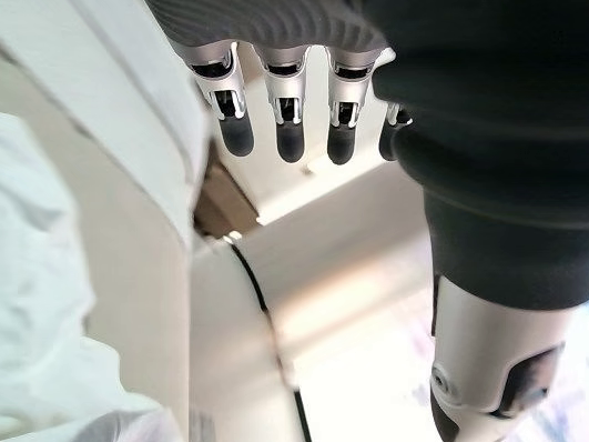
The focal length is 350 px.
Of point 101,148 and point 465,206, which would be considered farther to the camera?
point 101,148

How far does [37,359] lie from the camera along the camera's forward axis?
0.220 meters

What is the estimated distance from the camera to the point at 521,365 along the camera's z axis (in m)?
0.078

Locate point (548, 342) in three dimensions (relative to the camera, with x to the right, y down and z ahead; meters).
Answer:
(0.056, 0.027, 0.074)

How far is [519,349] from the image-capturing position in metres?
0.076

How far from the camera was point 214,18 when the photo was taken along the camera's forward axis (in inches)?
3.30

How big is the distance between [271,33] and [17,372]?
0.238 m

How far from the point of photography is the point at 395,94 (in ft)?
0.213

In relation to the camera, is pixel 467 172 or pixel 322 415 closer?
pixel 467 172

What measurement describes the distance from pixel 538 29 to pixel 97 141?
1.617ft

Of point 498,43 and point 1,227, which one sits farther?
point 1,227

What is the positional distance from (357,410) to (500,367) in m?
1.904

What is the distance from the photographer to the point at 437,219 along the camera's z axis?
2.99 inches

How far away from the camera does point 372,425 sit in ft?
5.445

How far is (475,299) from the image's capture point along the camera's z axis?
0.076 metres

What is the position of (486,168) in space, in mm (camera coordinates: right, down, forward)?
(33, -9, 59)

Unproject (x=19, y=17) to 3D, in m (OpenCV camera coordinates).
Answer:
(-0.310, -0.230, 0.409)

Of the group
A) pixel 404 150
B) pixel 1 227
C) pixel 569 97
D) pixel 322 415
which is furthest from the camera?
pixel 322 415

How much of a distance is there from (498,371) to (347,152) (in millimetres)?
140

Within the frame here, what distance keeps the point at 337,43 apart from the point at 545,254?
0.065 m

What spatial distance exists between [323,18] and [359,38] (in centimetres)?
1.0

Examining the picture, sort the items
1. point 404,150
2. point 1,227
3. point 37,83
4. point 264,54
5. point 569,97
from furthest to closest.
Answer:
point 37,83, point 1,227, point 264,54, point 404,150, point 569,97

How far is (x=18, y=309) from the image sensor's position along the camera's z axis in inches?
8.78
